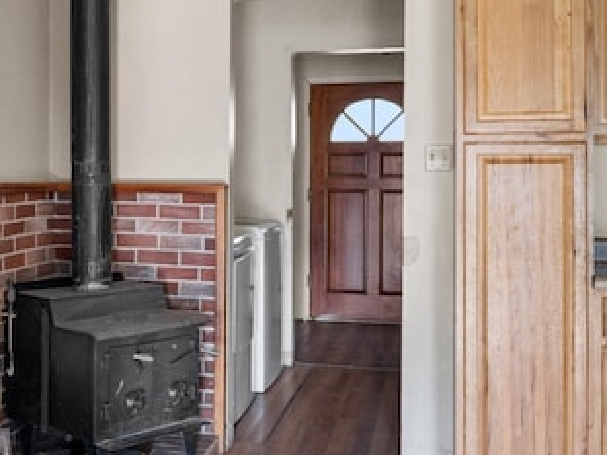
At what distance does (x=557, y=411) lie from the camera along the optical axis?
10.5ft

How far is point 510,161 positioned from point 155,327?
140cm

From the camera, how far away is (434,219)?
378cm

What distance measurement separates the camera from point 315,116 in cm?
753

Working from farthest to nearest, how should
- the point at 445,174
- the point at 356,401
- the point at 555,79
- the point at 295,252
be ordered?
the point at 295,252
the point at 356,401
the point at 445,174
the point at 555,79

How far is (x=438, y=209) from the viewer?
3.78m

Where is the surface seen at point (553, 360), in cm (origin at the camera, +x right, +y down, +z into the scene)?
(87, 47, 319)

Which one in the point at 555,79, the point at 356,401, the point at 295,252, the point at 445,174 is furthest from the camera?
the point at 295,252

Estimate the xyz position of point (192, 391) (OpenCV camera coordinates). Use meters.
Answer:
(-0.43, 0.64, 3.40)

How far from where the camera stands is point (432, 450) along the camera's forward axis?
382 centimetres

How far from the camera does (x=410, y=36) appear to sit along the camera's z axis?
149 inches

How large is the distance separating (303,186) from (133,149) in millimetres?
3499

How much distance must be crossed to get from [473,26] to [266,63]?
2.63 metres

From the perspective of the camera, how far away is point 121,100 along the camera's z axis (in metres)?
3.99

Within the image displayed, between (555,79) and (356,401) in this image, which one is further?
(356,401)

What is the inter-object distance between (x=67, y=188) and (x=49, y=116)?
0.37 m

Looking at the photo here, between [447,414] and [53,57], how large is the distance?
2381 mm

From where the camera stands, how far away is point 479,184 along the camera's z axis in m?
3.24

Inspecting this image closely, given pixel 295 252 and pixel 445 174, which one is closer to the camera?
pixel 445 174

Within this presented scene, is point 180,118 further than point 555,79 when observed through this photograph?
Yes

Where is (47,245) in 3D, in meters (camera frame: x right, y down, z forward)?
(-1.15, 0.08, 3.88)

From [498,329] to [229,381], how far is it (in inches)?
51.1

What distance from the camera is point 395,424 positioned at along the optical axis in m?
4.44
